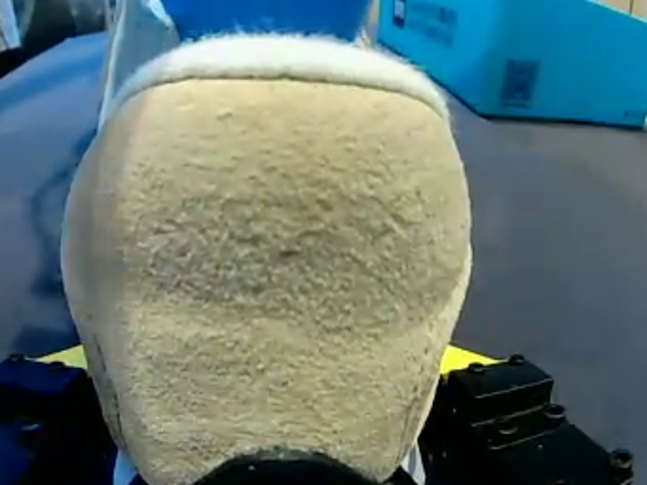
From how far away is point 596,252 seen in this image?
20.5cm

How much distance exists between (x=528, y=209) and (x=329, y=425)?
0.744 feet

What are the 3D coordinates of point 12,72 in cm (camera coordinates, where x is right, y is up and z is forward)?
(-51.2, 27.2, 47.0)

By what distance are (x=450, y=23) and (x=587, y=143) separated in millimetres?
197

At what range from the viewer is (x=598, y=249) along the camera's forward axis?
0.682 ft

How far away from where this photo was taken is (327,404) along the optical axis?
0.194 feet

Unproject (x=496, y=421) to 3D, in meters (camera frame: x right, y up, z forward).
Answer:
(0.039, -0.040, 0.076)

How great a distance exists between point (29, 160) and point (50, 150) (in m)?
0.02

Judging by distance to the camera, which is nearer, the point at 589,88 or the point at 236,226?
the point at 236,226

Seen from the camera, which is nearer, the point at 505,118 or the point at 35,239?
the point at 35,239

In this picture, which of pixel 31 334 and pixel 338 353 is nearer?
pixel 338 353

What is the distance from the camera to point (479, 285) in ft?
0.60

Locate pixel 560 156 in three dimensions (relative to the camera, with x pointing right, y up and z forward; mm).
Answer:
(214, 68, 306)

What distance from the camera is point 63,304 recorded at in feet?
0.50

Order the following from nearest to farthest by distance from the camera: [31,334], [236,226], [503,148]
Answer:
[236,226] < [31,334] < [503,148]

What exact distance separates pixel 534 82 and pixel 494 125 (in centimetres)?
7.2

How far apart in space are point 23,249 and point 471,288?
23.3 cm

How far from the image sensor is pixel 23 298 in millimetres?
149

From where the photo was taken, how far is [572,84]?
349 mm

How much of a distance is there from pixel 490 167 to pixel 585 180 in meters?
0.09

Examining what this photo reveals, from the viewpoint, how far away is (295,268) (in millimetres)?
53

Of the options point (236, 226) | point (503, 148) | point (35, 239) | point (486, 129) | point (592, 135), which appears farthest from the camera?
point (592, 135)

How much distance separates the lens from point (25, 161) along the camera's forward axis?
0.24 m
